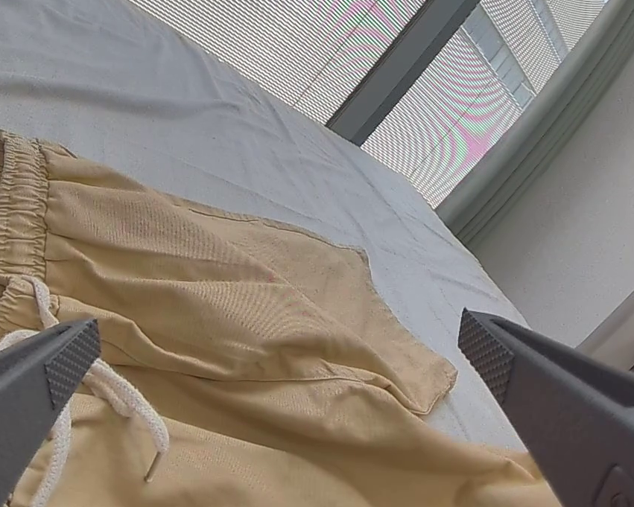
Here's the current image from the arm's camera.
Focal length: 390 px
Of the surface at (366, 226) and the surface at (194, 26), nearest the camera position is the surface at (366, 226).
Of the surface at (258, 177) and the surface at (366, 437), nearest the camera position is the surface at (366, 437).
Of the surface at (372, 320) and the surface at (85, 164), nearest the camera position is the surface at (85, 164).
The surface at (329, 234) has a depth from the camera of fifty-eight centimetres.
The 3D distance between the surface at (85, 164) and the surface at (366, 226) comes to fifty-six centimetres.
